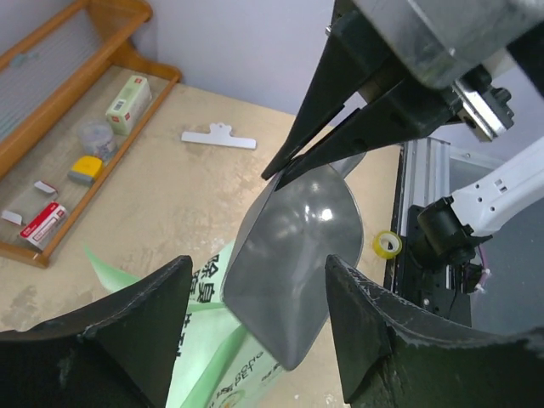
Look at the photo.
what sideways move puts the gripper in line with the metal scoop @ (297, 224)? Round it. Right by 2cm.
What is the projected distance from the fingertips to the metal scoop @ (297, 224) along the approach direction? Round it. 6cm.
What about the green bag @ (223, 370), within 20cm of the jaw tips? Yes.
